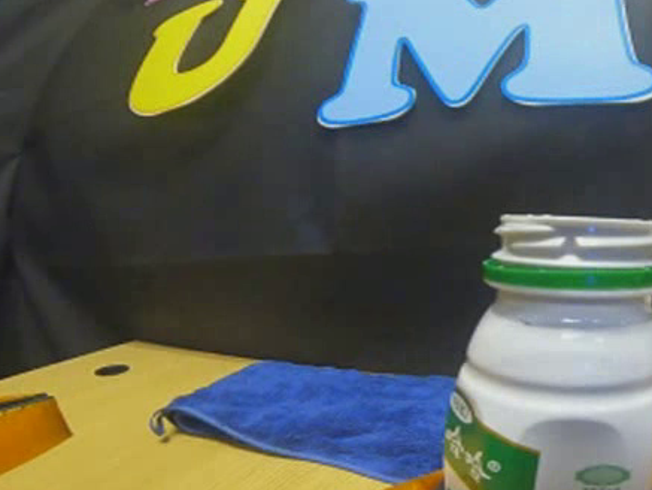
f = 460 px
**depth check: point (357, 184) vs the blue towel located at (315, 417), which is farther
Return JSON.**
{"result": "point (357, 184)"}

